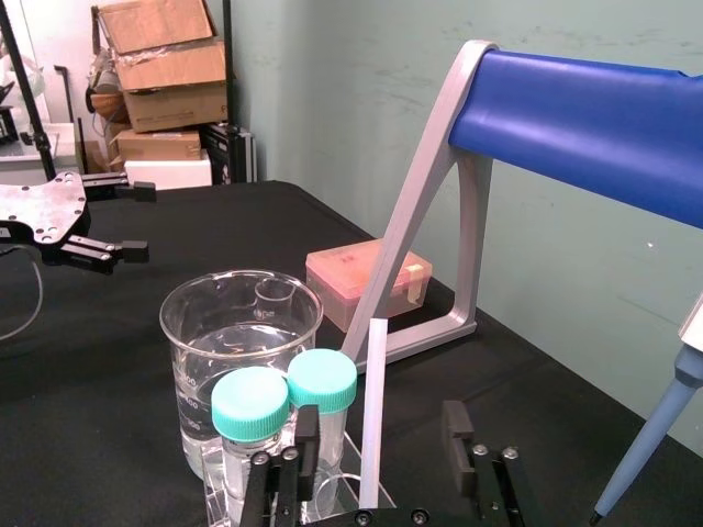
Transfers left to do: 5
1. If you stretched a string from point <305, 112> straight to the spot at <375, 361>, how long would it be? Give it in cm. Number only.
130.3
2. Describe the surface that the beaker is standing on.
The beaker is standing on a table with a black covering.
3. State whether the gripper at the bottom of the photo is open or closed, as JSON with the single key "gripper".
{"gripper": "open"}
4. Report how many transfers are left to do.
5 transfers
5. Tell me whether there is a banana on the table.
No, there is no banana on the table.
